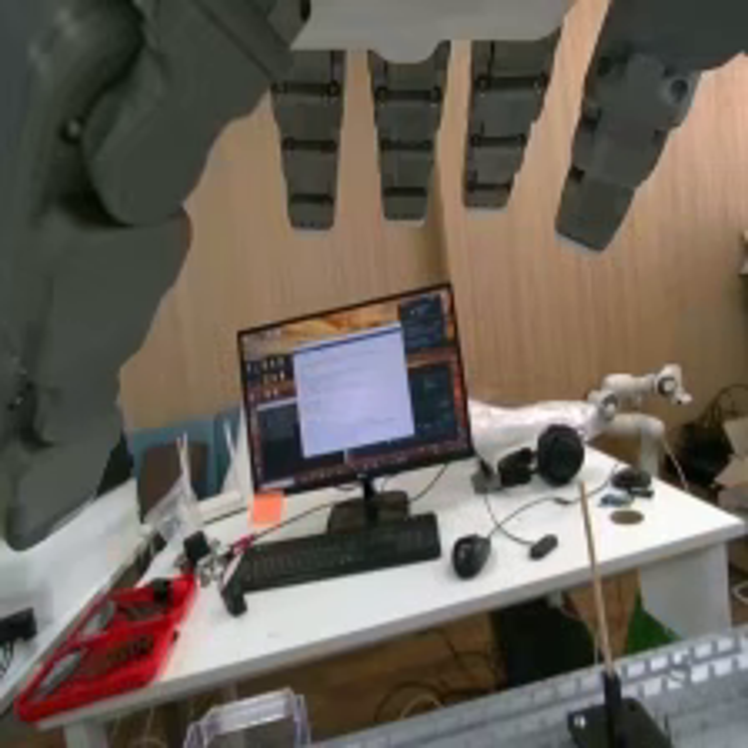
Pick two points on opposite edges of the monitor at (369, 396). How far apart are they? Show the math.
Actual size ≈ 51.3 cm
Endpoints: (248, 413), (463, 383)
Size in the image = √((463 − 248)² + (413 − 383)²) = 217 px
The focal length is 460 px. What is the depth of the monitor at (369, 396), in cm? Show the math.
Distance from the camera = focal length × actual size ÷ size in the image = 460 × 51.3 ÷ 217 = 108.7 cm
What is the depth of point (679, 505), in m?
0.863
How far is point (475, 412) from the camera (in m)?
1.122
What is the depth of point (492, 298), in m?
2.494
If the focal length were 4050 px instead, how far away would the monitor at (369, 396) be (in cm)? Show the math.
Distance from the camera = focal length × actual size ÷ size in the image = 4050 × 51.3 ÷ 217 = 957.4 cm
